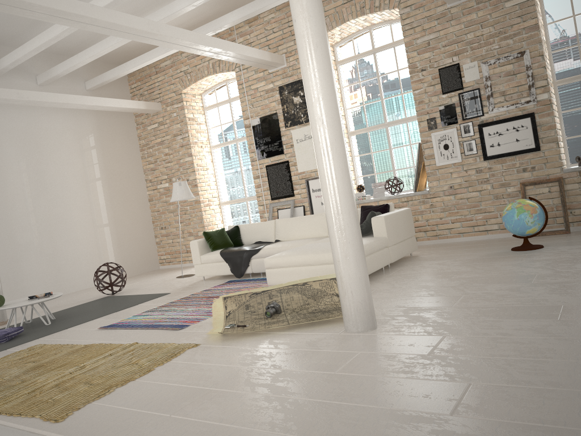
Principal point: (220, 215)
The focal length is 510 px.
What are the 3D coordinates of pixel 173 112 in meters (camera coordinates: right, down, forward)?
(-1.03, -2.24, 10.98)

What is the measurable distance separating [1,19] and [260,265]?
19.1ft

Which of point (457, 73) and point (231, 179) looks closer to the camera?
point (457, 73)

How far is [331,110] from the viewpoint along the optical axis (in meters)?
3.72

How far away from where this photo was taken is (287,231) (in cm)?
796

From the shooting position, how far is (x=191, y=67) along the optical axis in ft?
34.6

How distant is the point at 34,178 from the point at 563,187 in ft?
28.1

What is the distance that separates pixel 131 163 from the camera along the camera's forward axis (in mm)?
11482

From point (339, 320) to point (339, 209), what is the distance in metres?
1.04

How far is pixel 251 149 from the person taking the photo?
985 cm

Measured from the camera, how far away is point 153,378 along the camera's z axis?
11.4ft

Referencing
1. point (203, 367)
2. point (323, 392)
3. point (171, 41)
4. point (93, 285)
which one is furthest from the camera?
point (93, 285)

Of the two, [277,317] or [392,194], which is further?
[392,194]

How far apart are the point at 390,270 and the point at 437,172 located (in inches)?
96.0

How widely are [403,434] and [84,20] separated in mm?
5398

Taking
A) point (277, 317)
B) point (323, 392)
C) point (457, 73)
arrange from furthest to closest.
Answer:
point (457, 73)
point (277, 317)
point (323, 392)

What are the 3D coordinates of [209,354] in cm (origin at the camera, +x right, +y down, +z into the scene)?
(-8, 106, 385)

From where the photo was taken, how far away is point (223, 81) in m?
10.9

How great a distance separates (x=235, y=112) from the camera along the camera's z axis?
35.5ft

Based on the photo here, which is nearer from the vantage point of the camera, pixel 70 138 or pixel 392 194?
pixel 392 194

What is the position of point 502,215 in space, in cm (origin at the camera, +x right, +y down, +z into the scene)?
(341, 0, 612)

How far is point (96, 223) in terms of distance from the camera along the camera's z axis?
10.5 m

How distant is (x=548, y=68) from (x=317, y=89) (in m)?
5.27
